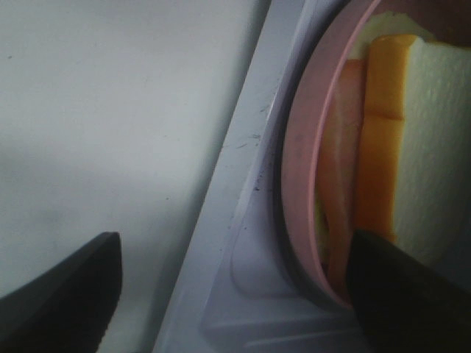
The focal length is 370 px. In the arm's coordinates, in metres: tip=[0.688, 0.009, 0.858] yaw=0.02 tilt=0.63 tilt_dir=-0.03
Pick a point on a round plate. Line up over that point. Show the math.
Round plate: at (302, 169)
Spot straight below the gripper: (113, 157)
Offset right in the image ≈ 0.060 m
Offset up in the image ≈ 0.007 m (measured parallel to the ground, though from here the point appears below the landing spot)
Image right, in the arm's axes = (cos(yaw), sin(yaw)) = (cos(0.02), sin(0.02)) = (1.000, 0.020)
Image up, in the arm's axes = (-sin(yaw), cos(yaw)) = (-0.020, 1.000)
Move = offset right × image right + offset up × image up = 0.060 × (1.000, 0.020) + 0.007 × (-0.020, 1.000) = (0.060, 0.008) m
Goal = tip + move = (0.688, 0.009) + (0.060, 0.008) = (0.748, 0.017) m
Length of the move = √(0.060² + 0.008²) = 0.061 m
Lined up to begin with (within 0.02 m)? 0.061 ≥ 0.02, so no
